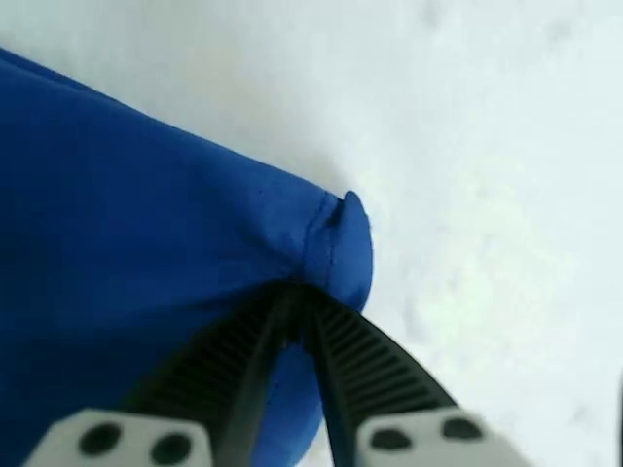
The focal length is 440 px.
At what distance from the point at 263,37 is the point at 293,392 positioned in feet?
0.36

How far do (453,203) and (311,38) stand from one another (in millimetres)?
66

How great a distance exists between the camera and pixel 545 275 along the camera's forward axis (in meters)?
0.14

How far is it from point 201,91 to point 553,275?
0.409ft

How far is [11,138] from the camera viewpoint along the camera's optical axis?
12.7 cm

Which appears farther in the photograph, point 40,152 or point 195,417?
point 40,152

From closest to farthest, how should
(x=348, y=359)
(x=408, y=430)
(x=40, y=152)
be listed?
(x=408, y=430) → (x=348, y=359) → (x=40, y=152)

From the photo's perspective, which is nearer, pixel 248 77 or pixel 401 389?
pixel 401 389

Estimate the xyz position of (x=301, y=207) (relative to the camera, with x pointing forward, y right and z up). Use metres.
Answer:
(0.133, -0.006, 0.008)

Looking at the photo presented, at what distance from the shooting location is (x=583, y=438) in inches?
5.85

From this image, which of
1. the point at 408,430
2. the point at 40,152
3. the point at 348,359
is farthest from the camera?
the point at 40,152

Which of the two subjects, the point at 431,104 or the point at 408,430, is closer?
the point at 408,430

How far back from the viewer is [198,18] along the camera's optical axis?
0.13 meters

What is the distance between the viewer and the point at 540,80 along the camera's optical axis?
13.2 centimetres

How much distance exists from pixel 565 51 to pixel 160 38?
0.396 ft

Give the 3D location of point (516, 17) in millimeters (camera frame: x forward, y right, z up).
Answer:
(129, 57, 64)

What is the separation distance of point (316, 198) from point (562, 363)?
3.83 inches

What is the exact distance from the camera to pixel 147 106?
0.14 metres

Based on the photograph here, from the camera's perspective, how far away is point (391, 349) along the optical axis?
0.10 m

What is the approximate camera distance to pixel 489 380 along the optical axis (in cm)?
14.6

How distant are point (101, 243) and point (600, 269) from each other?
6.15 inches

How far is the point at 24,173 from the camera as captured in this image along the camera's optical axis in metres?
0.13

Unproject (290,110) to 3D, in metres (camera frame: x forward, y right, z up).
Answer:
(0.134, -0.010, 0.038)
